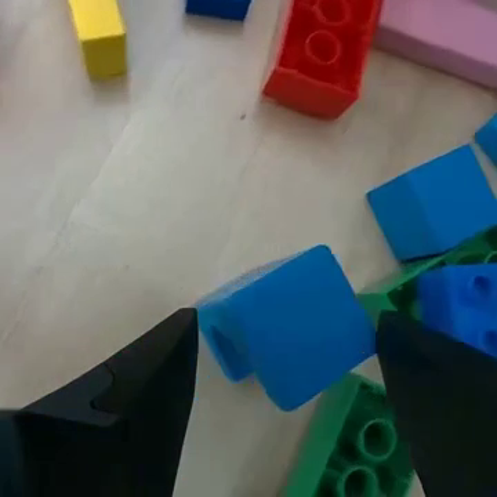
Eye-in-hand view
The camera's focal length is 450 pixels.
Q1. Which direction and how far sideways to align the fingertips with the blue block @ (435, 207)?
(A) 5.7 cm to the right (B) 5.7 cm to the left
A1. A

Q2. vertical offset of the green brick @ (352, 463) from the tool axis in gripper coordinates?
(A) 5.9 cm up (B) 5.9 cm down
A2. B

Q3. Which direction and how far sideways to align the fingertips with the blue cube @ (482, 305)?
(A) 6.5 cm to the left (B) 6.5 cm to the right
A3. B

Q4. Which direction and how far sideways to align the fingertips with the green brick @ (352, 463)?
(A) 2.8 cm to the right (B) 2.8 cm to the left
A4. A

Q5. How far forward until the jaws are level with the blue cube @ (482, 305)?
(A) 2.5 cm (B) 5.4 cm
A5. A

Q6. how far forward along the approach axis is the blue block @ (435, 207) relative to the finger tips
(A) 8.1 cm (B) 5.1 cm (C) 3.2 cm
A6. B

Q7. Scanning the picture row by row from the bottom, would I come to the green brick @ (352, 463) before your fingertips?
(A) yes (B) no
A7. A

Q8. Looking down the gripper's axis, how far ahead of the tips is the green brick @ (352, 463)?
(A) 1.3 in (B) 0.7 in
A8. B

